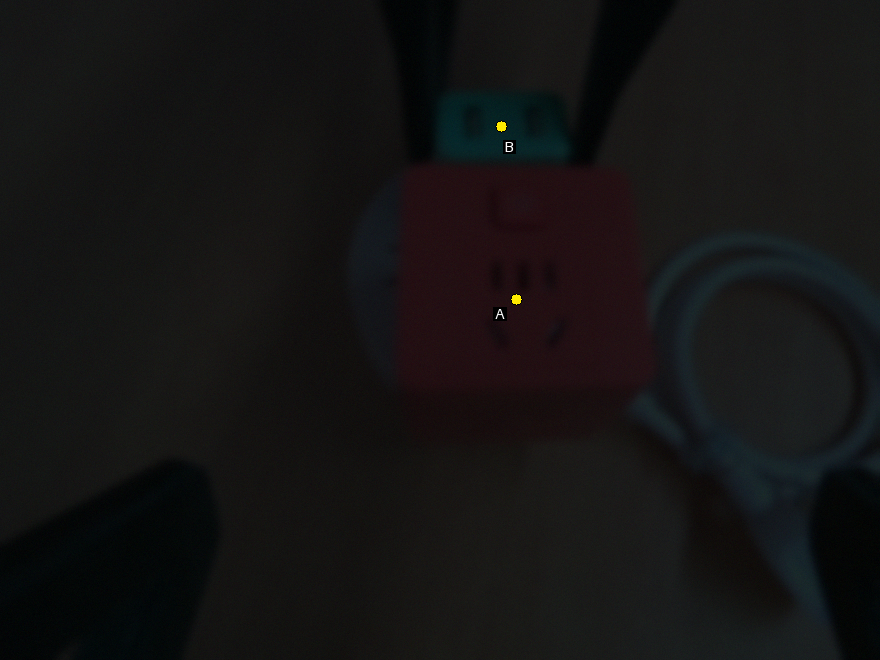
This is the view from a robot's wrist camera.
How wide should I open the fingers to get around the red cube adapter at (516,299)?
5.9 centimeters
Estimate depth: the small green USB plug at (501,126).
19.3 centimeters
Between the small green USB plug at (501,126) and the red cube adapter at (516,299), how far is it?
6.3 centimeters
